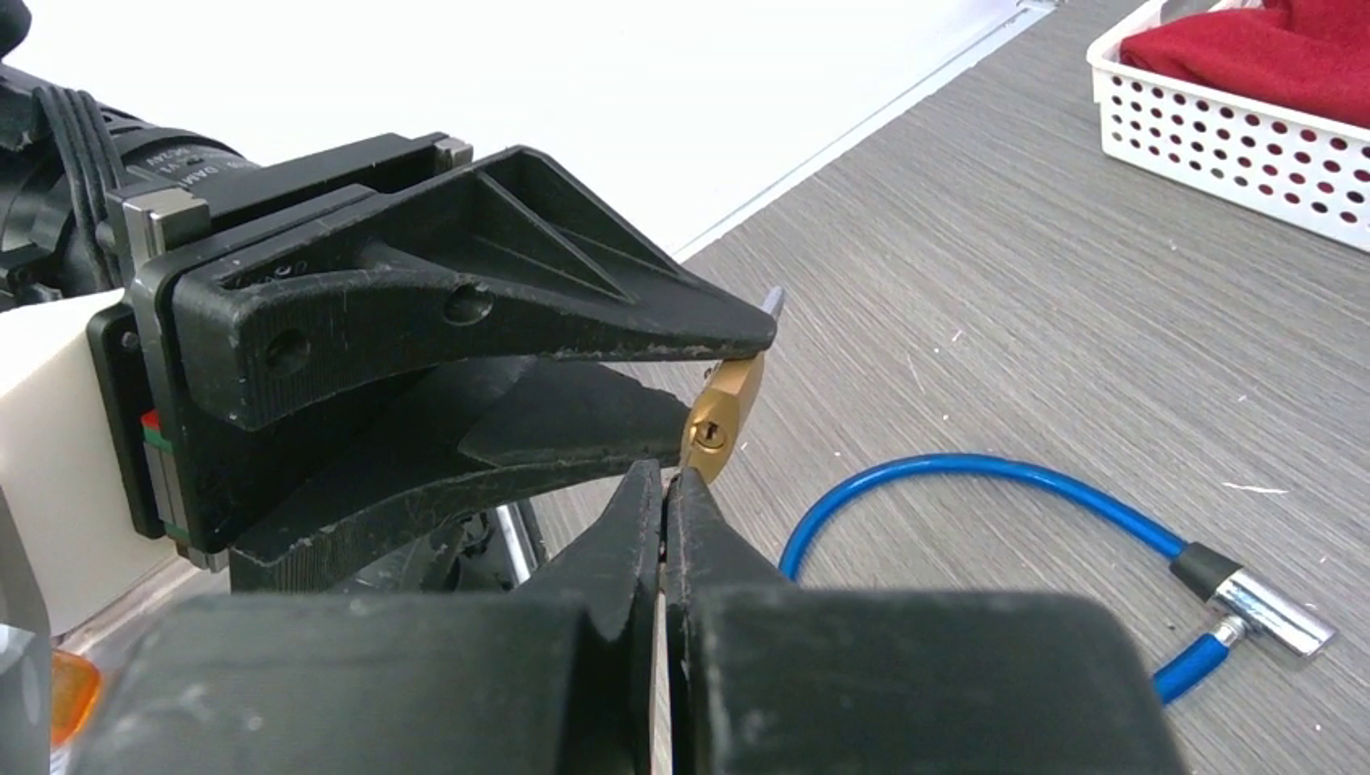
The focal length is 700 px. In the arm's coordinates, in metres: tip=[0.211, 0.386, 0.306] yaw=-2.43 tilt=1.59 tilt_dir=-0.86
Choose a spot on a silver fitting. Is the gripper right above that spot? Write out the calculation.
Silver fitting: at (1277, 620)
Spot straight below the gripper: below the image
Gap right in the image: about 0.178 m
Gap up in the image: about 0.042 m
Image right, in the arm's axes = (cos(yaw), sin(yaw)) = (cos(-2.43), sin(-2.43)) = (-0.757, -0.653)
Image up, in the arm's axes = (-sin(yaw), cos(yaw)) = (0.653, -0.757)
Move = gap right * image right + gap up * image up = 0.178 * (-0.757, -0.653) + 0.042 * (0.653, -0.757) = (-0.107, -0.148) m
New position = tip + move = (0.211, 0.386) + (-0.107, -0.148) = (0.104, 0.238) m
Length of the move = sqrt((-0.107)^2 + (-0.148)^2) = 0.183 m
Lined up (within 0.02 m)? 0.183 >= 0.02, so no
